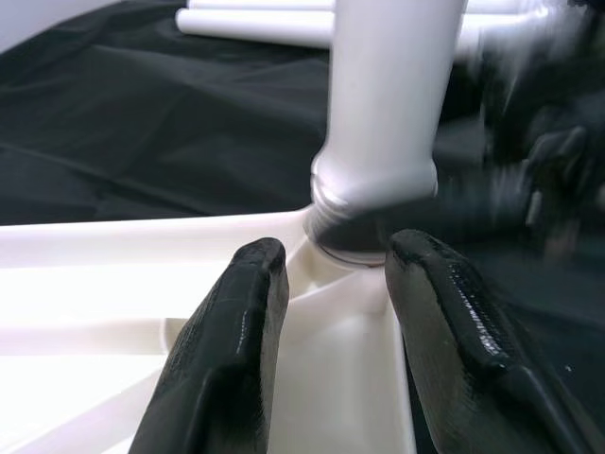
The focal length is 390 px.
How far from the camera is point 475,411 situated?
5.9 centimetres

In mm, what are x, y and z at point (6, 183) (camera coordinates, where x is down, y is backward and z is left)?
(-32, -286, 223)

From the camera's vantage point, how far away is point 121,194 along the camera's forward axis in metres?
0.256

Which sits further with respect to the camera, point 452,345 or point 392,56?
point 392,56

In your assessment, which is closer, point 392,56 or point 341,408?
point 392,56

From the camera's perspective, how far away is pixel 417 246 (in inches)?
3.31

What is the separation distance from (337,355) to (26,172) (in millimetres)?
277

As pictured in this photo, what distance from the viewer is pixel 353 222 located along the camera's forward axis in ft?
0.443

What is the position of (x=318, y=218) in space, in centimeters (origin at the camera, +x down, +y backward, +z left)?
(-0.3, -14.2, -0.4)

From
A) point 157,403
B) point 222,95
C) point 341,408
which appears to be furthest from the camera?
point 222,95

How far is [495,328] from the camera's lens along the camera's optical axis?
61 millimetres

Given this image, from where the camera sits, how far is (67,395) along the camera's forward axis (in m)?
0.152

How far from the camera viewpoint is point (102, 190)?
10.26 inches

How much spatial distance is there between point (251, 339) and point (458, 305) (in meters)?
0.035

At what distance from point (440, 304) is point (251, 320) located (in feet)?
0.106

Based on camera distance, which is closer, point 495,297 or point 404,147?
point 495,297

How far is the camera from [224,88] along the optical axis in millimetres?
349

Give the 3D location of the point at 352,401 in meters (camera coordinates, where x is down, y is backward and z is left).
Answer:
(0.070, -0.153, -0.018)

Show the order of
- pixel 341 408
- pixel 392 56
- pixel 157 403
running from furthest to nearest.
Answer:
pixel 341 408, pixel 392 56, pixel 157 403

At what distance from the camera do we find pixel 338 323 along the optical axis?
16.7 cm

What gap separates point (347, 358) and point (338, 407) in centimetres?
2.0

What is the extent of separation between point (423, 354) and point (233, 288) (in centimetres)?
3.9

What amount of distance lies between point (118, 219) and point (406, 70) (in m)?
0.197
